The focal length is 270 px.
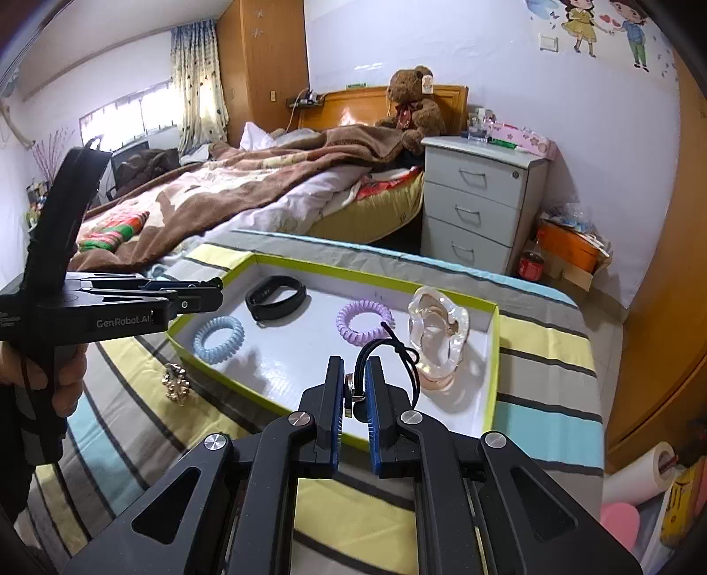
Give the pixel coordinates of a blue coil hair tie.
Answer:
(219, 339)

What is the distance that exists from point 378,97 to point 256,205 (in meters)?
1.195

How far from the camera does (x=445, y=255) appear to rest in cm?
104.0

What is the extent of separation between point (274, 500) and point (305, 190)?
30.42 inches

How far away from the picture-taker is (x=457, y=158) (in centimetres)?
78.5

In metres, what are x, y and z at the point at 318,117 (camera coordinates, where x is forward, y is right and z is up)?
(1.743, -0.255, 1.374)

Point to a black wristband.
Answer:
(276,297)

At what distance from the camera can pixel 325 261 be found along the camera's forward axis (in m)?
0.350

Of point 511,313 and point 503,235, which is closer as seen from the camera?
point 511,313

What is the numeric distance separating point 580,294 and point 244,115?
2519 millimetres

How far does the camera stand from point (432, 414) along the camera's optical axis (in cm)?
18.1

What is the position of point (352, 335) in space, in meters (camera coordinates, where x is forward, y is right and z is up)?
(0.238, 0.001, -0.033)

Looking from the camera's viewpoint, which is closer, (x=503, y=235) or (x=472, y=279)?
(x=472, y=279)

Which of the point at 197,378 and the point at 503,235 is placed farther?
the point at 503,235

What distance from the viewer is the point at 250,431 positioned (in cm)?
17.7

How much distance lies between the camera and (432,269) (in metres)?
0.322

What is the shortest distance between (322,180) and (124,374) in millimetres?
740

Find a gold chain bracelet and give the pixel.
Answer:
(175, 383)

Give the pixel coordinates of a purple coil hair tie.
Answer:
[363, 322]

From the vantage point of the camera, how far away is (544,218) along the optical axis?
34.96 inches

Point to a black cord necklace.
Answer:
[393,354]

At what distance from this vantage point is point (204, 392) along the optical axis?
0.202m
